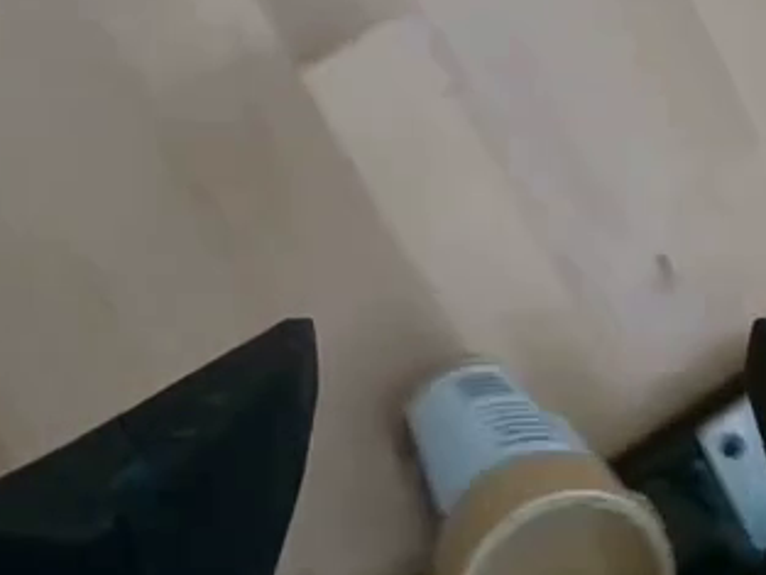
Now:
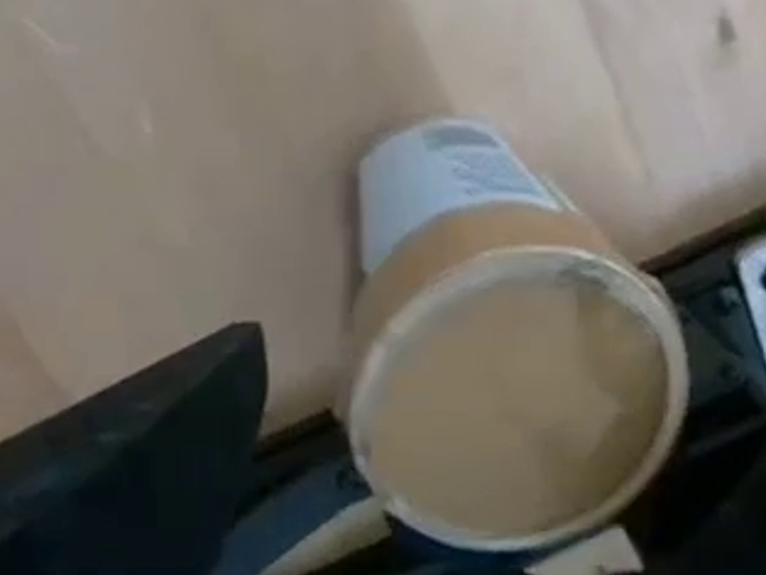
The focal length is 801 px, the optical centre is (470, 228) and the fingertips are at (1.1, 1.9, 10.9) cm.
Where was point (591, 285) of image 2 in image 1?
[603, 512]
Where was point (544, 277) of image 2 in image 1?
[572, 511]
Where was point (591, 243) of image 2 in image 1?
[598, 482]
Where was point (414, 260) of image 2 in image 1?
[482, 507]
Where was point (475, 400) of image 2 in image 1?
out of view
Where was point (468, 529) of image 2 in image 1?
out of view
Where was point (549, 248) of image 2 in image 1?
[572, 492]
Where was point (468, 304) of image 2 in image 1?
[524, 533]
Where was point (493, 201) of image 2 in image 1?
[526, 452]
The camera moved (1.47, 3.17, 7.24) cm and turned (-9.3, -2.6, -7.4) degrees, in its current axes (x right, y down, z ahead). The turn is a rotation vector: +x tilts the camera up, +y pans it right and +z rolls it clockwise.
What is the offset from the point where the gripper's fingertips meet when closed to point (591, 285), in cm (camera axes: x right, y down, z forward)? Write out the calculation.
Match in image 1: (603, 512)
Lens distortion: small
With the camera's turn undone = (603, 512) rotated by (9.3, 2.6, 7.4) degrees = (606, 391)
Disparity in y = 391 − 285 = 106 px
Pixels from centre = 391 − 228 = 163 px
Depth = (focal length × move down − pixels from centre × move ahead) / disparity = (801 × 3.17 − 163 × 7.24) / 106 = (2539.17 − 1180.12) / 106 = 1359.05 / 106 = 12.8 cm
Right of the camera = (x − centre x) × depth / focal length = (591 − 470) × 12.8 / 801 = 1.9 cm
Down from the camera = (y − centre y) × depth / focal length = (285 − 228) × 12.8 / 801 = 0.9 cm
Offset = (right, down, depth) − fingertips = (1.9, 0.9, 12.8) − (1.1, 1.9, 10.9) = (0.8, -1.0, 1.9) cm
Between the fingers? no
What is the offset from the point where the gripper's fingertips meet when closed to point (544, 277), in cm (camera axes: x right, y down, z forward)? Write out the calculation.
Match in image 1: (572, 511)
Lens distortion: small
With the camera's turn undone = (572, 511) rotated by (9.3, 2.6, 7.4) degrees = (576, 385)
Disparity in y = 385 − 277 = 108 px
Pixels from centre = 385 − 228 = 157 px
Depth = (focal length × move down − pixels from centre × move ahead) / disparity = (801 × 3.17 − 157 × 7.24) / 108 = (2539.17 − 1136.68) / 108 = 1402.49 / 108 = 13.0 cm
Right of the camera = (x − centre x) × depth / focal length = (544 − 470) × 13.0 / 801 = 1.2 cm
Down from the camera = (y − centre y) × depth / focal length = (277 − 228) × 13.0 / 801 = 0.8 cm
Offset = (right, down, depth) − fingertips = (1.2, 0.8, 13.0) − (1.1, 1.9, 10.9) = (0.1, -1.1, 2.1) cm
Between the fingers? no
